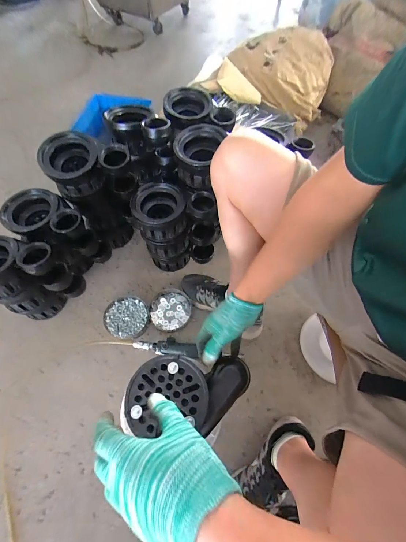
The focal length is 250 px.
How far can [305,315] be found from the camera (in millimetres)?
795

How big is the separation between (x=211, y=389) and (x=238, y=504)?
0.28 metres

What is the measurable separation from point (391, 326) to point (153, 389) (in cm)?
35.5

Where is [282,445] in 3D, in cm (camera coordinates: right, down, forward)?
(17.2, 37.8, 55.0)

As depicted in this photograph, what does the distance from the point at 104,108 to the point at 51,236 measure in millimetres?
793

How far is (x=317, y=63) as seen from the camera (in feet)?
3.83

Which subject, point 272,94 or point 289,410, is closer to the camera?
point 289,410

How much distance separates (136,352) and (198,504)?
607 millimetres

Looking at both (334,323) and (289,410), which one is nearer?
(334,323)

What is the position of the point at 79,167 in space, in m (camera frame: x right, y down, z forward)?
(-0.341, -0.286, 0.701)

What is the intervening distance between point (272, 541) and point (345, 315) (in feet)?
1.14

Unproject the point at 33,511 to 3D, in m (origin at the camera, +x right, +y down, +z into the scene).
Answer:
(-0.384, 0.543, 0.573)

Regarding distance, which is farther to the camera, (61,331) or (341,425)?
(61,331)

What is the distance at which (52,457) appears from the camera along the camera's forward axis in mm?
626

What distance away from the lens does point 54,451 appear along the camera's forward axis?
24.94 inches

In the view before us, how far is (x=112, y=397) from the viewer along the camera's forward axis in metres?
0.70

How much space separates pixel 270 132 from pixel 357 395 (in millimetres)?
766

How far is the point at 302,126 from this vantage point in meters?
1.16

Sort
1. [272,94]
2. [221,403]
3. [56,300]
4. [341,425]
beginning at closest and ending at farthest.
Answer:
[341,425] → [221,403] → [56,300] → [272,94]

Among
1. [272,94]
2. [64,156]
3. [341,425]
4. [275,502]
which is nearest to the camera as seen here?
[341,425]

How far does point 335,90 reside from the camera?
1187 mm

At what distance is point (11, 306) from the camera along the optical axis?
672 mm

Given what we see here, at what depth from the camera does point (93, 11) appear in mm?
1615
